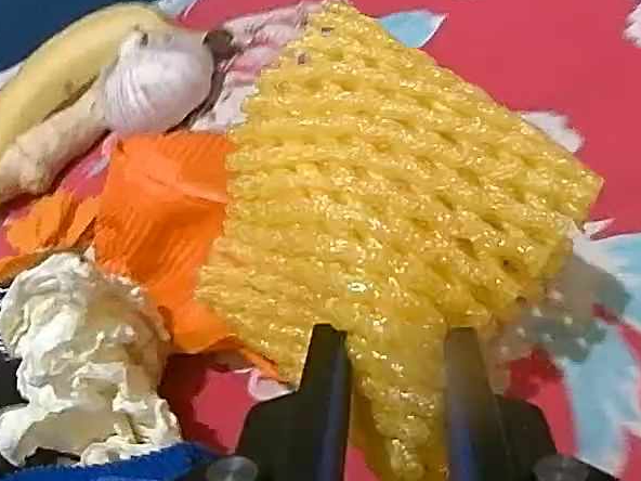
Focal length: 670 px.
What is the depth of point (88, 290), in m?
0.156
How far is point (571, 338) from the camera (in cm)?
16.1
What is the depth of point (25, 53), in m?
0.526
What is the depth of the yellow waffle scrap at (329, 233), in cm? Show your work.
Physical size ≈ 6.2 cm
Edge pixels: (228, 180), (501, 323)
Apparent size = √((501 − 228)² + (323 − 180)²) = 308 px
Depth = focal length × physical size / apparent size = 670 × 6.2 / 308 = 13.5 cm
